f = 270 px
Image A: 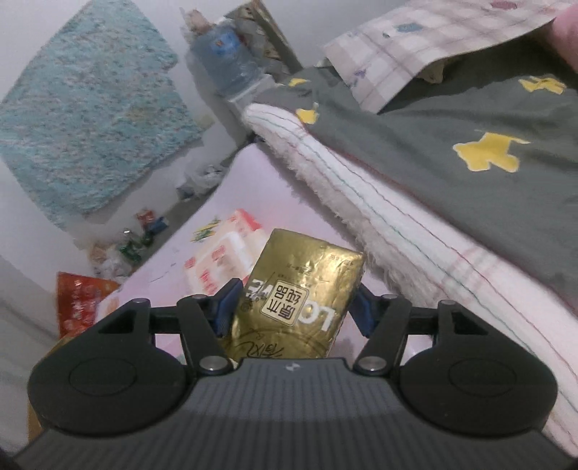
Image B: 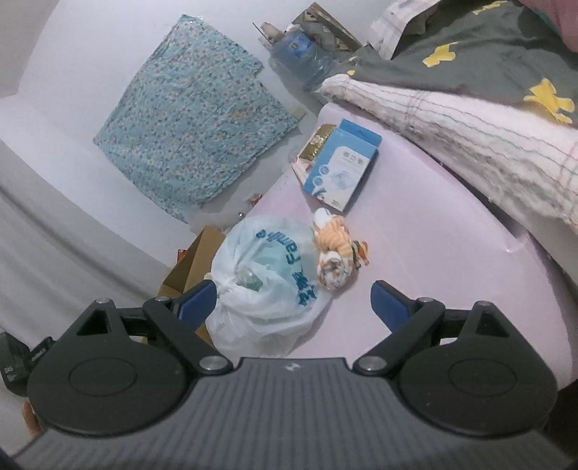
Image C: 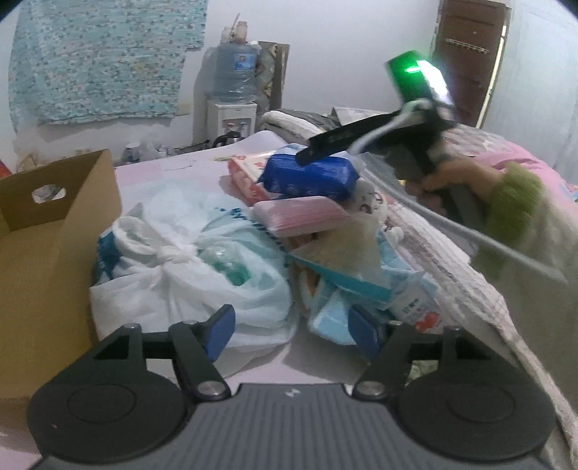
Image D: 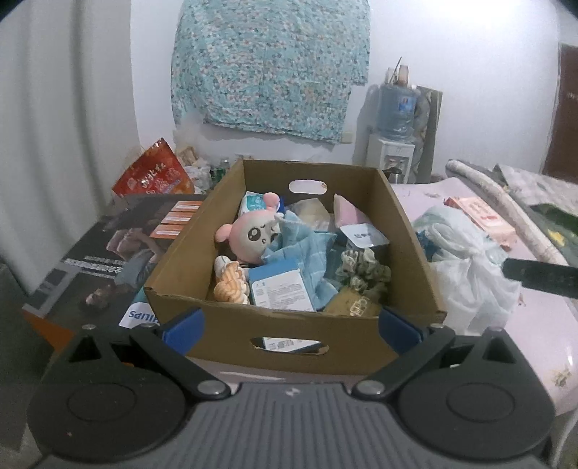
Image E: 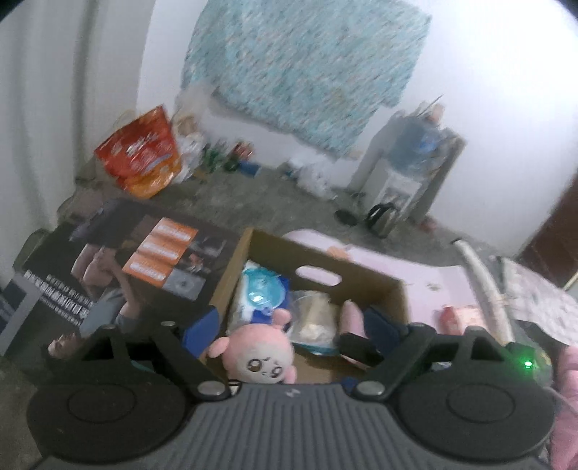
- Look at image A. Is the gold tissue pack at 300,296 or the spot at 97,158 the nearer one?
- the gold tissue pack at 300,296
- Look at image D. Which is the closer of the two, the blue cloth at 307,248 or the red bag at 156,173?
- the blue cloth
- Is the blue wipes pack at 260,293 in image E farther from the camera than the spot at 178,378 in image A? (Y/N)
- Y
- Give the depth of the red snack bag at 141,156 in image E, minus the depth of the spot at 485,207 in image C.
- 0.93 metres
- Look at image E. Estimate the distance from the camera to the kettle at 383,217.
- 1.61 metres
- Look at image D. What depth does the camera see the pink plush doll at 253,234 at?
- 0.39 metres
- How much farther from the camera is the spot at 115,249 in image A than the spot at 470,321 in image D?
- 1.24 metres
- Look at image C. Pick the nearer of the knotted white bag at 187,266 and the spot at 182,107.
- the knotted white bag at 187,266
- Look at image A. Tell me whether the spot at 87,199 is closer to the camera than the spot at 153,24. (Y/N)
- N
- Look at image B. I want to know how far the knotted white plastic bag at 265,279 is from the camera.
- 0.35 metres
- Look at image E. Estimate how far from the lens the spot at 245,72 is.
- 1.38 metres
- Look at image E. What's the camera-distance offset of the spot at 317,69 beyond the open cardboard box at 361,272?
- 0.92 metres
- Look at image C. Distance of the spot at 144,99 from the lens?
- 1.34 metres
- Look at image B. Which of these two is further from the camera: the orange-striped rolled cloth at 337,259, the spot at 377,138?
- the spot at 377,138
